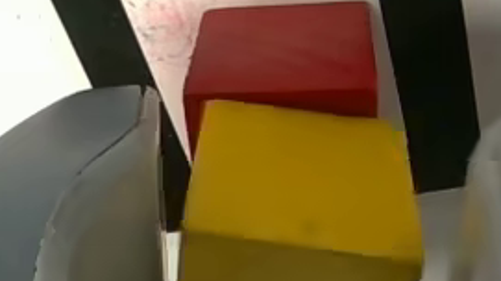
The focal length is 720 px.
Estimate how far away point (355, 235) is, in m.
0.118
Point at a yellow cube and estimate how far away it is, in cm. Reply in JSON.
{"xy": [298, 244], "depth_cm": 11.7}
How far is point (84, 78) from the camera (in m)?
0.202
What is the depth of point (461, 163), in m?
0.197
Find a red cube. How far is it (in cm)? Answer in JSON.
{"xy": [285, 54], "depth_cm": 15.9}
